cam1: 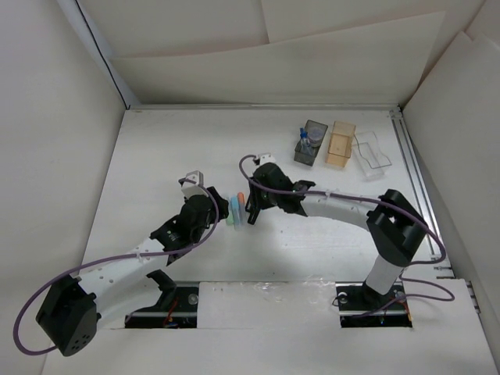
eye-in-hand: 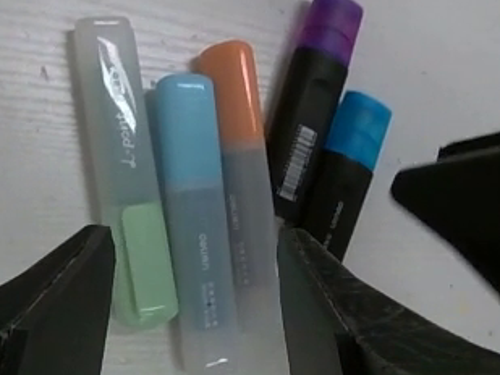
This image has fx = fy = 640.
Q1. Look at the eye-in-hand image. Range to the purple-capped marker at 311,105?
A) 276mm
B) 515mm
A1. A

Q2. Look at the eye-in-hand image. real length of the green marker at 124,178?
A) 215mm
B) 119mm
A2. B

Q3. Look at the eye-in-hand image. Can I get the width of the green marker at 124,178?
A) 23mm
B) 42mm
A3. A

